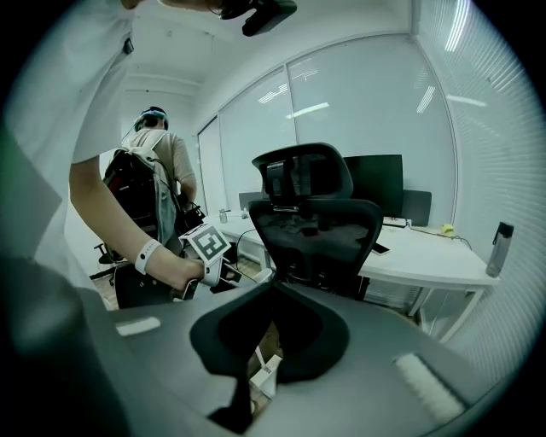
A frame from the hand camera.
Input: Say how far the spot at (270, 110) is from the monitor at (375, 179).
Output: Approx. 1.21 m.
